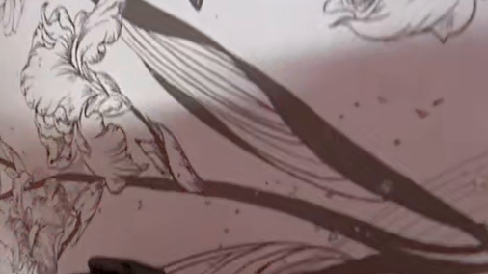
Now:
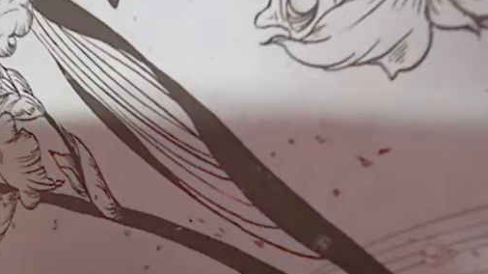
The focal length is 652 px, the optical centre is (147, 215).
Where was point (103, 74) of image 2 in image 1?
[187, 67]
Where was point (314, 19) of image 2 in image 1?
[376, 1]
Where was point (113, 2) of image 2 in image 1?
[196, 5]
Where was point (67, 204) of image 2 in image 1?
[151, 184]
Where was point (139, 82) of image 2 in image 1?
[220, 70]
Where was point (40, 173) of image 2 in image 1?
[126, 160]
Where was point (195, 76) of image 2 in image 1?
[270, 60]
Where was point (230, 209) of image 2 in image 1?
[302, 169]
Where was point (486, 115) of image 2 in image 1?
out of view
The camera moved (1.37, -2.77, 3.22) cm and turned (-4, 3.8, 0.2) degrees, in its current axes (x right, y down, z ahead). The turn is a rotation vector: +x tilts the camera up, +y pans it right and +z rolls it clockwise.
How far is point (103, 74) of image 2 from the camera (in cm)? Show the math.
Match in image 1: (187, 67)
Lens distortion: small, but non-square pixels can throw off triangulation
Depth by eye ≈ 22.1 cm
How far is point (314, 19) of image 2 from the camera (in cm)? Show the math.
Match in image 1: (376, 1)
Lens distortion: small, but non-square pixels can throw off triangulation
Depth by eye ≈ 15.7 cm
